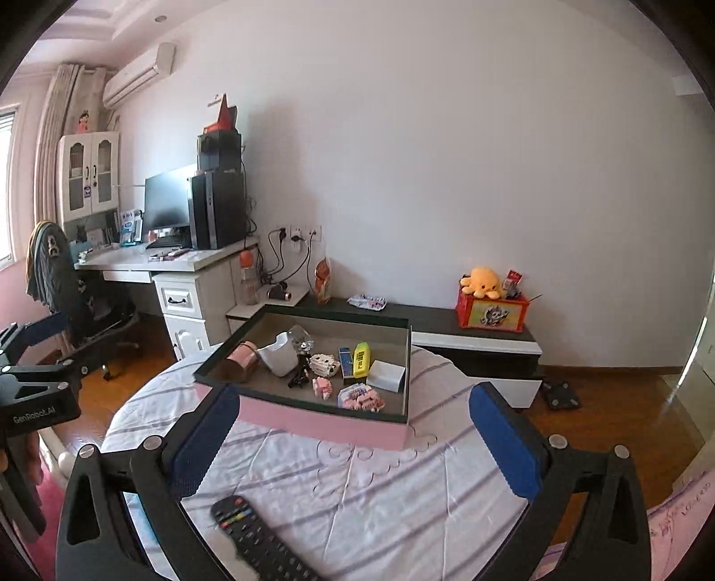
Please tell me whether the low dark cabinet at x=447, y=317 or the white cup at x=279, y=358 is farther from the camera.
the low dark cabinet
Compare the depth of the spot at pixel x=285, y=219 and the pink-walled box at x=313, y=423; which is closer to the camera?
the pink-walled box at x=313, y=423
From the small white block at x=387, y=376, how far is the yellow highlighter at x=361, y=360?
4.7 centimetres
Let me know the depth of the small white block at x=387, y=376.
38.6 centimetres
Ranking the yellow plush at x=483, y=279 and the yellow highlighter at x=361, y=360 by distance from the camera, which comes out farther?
the yellow plush
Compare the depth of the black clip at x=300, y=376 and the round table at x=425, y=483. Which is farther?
the black clip
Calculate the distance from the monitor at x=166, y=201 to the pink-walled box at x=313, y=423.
168.1 centimetres
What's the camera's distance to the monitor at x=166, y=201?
131.4 centimetres
